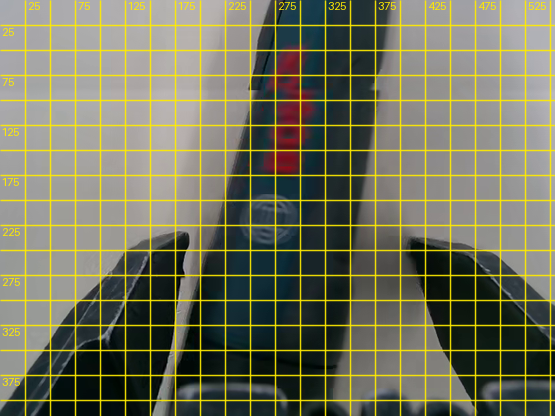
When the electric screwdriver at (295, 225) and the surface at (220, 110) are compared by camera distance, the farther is the surface at (220, 110).
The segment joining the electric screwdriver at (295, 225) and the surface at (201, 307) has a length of 3 centimeters.
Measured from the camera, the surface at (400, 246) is 10 centimeters away.
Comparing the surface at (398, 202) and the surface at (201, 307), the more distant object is the surface at (398, 202).
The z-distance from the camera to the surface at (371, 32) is 10 centimeters.
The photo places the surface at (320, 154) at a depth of 8 centimeters.
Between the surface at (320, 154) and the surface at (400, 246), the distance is 4 centimeters.
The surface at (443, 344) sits 8 centimeters from the camera.
